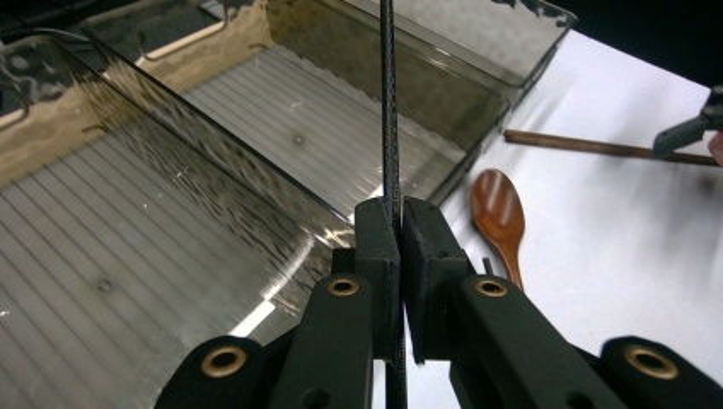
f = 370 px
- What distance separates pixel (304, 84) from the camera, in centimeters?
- ~35.1 centimeters
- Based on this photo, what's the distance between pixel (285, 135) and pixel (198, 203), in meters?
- ~0.093 meters
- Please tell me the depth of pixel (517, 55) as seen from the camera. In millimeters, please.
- ~392 millimeters
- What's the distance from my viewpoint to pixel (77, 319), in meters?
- ~0.211 meters
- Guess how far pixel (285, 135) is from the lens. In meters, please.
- ~0.312 meters
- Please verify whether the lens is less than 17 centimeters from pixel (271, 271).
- no
